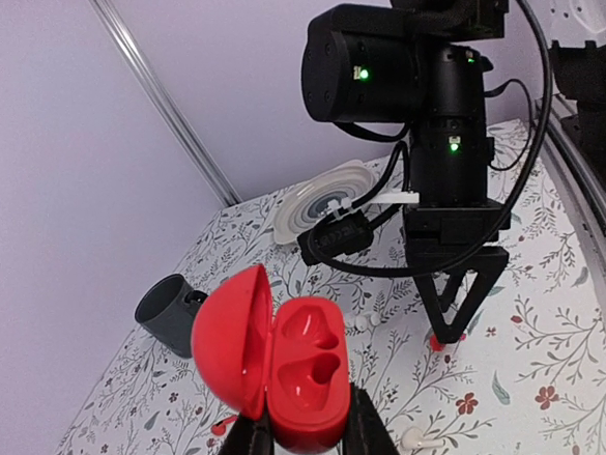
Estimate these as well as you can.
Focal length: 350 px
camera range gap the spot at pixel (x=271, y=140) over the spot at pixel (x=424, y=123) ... 55.1 cm
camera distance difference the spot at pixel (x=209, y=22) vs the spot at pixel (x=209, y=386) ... 54.0 cm
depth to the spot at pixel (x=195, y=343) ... 8.9 cm
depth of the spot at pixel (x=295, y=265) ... 50.9 cm
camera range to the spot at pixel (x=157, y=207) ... 72.3 cm
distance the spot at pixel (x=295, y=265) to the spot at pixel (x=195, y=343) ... 42.1 cm
